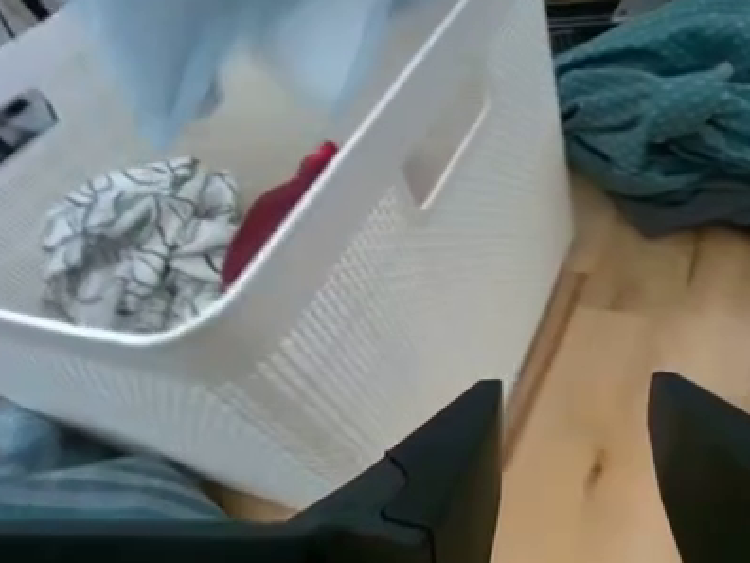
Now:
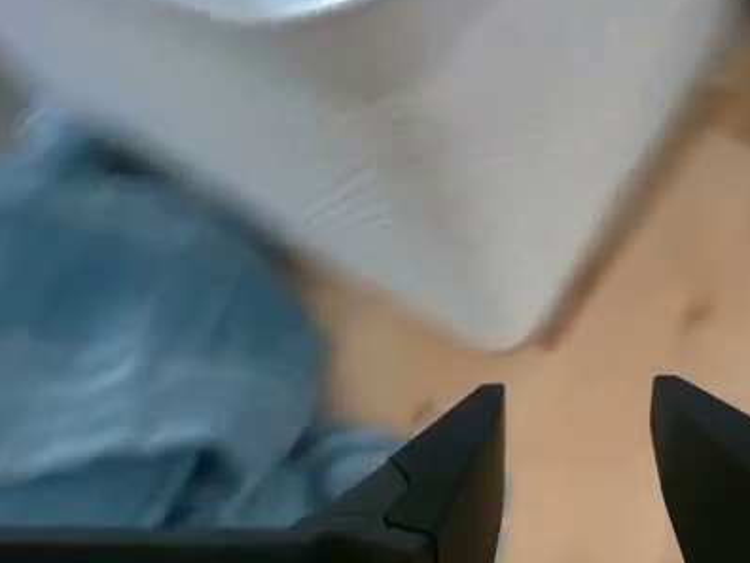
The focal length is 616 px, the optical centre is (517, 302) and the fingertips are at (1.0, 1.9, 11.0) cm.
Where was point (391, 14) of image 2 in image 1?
[239, 318]
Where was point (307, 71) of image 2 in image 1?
[192, 364]
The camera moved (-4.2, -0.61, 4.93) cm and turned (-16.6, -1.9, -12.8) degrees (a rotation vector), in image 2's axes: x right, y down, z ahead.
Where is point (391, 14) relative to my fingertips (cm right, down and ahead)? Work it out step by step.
Match in image 1: (239, 318)
Lens distortion: small
Without the rotation = (239, 318) rotated by (16.6, 1.9, 12.8) degrees = (274, 75)
Disparity in x = 274 - 391 = -117 px
Pixels from centre = 274 - 517 = -243 px
Depth = (focal length × move right - pixels from centre × move ahead) / disparity = (616 × (-4.2) - (-243) × 4.93) / (-117) = (-2587.2 - (-1197.99)) / (-117) = -1389.21 / (-117) = 11.9 cm
Right of the camera = (x - centre x) × depth / focal length = (391 - 517) × 11.9 / 616 = -2.4 cm
Down from the camera = (y - centre y) × depth / focal length = (14 - 302) × 11.9 / 616 = -5.6 cm
Offset = (right, down, depth) - fingertips = (-2.4, -5.6, 11.9) - (1.0, 1.9, 11.0) = (-3.4, -7.5, 0.9) cm
Between the fingers? no
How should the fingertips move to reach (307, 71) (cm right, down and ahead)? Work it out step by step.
Match in image 1: (192, 364)
Lens distortion: small
Without the rotation = (192, 364) rotated by (16.6, 1.9, 12.8) degrees = (223, 113)
Disparity in x = 223 - 307 = -84 px
Pixels from centre = 223 - 517 = -294 px
Depth = (focal length × move right - pixels from centre × move ahead) / disparity = (616 × (-4.2) - (-294) × 4.93) / (-84) = (-2587.2 - (-1449.42)) / (-84) = -1137.78 / (-84) = 13.5 cm
Right of the camera = (x - centre x) × depth / focal length = (307 - 517) × 13.5 / 616 = -4.6 cm
Down from the camera = (y - centre y) × depth / focal length = (71 - 302) × 13.5 / 616 = -5.1 cm
Offset = (right, down, depth) - fingertips = (-4.6, -5.1, 13.5) - (1.0, 1.9, 11.0) = (-5.6, -7.0, 2.5) cm
Between the fingers? no
